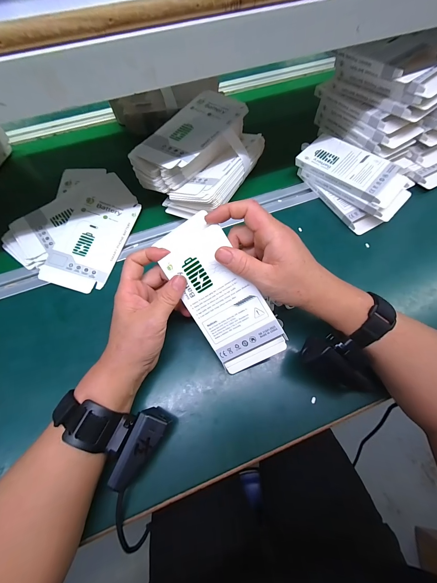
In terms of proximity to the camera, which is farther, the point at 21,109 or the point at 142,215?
the point at 142,215

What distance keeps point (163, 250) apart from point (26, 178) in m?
0.428

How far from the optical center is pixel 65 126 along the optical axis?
1.628 ft

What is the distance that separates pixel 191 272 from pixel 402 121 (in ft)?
1.297

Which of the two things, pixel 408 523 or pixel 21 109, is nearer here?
pixel 21 109

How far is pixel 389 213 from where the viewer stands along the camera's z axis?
353mm

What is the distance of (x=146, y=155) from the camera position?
1.103ft

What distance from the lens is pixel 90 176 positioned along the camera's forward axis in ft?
1.363

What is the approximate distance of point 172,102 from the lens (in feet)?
1.303

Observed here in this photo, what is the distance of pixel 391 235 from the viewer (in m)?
0.365

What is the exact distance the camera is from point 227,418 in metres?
0.272

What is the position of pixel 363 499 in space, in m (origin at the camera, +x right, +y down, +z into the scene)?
(0.273, 0.392, 0.448)

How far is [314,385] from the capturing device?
282 mm

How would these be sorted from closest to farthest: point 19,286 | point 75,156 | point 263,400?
point 263,400 → point 19,286 → point 75,156

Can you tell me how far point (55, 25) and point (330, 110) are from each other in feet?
1.326

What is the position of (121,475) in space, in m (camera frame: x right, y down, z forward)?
(-0.090, 0.170, 0.220)

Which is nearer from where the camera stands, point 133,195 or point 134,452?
point 134,452

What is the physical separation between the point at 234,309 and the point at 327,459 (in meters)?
0.472

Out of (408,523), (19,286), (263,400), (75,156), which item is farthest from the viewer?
(408,523)

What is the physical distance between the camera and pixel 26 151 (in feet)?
1.516

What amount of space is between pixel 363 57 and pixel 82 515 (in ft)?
2.066

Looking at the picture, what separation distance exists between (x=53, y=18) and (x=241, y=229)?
0.208 meters

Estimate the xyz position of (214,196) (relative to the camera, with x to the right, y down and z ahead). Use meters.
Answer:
(-0.006, -0.129, 0.322)
